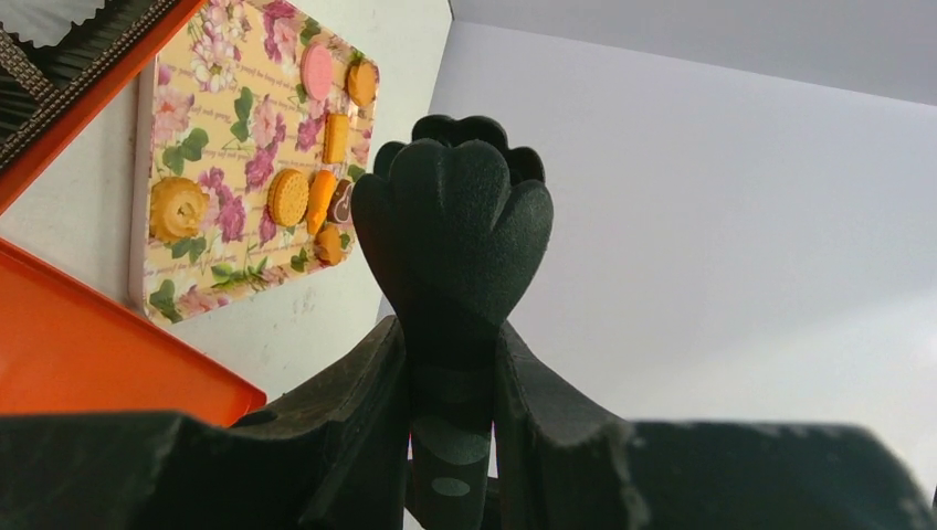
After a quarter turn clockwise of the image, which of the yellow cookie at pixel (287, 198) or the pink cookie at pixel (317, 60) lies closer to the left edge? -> the yellow cookie
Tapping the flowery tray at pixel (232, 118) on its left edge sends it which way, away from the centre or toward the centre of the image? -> toward the centre
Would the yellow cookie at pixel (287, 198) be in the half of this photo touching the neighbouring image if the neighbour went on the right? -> no
